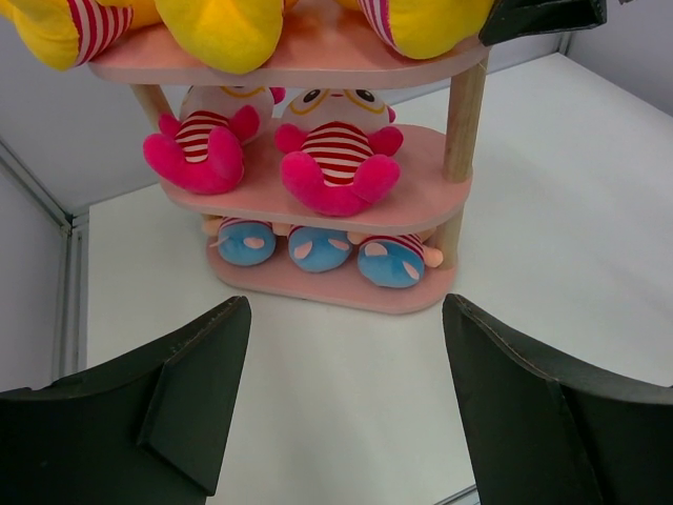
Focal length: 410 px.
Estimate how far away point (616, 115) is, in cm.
79.7
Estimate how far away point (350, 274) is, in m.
0.597
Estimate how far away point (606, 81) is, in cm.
87.6
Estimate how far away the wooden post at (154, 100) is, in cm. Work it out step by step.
Physical size: about 3.1 cm
Edges: (142, 108), (164, 94)
Size in pixels = sqrt((164 - 142)^2 + (108 - 94)^2) = 26 px
Depth = focal length * physical size / size in pixels = 410 * 3.1 / 26 = 48.9 cm
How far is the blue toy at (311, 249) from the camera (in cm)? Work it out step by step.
Physical size: about 8.7 cm
Edges: (288, 249), (351, 249)
Size in pixels = 351 - 288 = 63 px
Depth = focal length * physical size / size in pixels = 410 * 8.7 / 63 = 56.6 cm
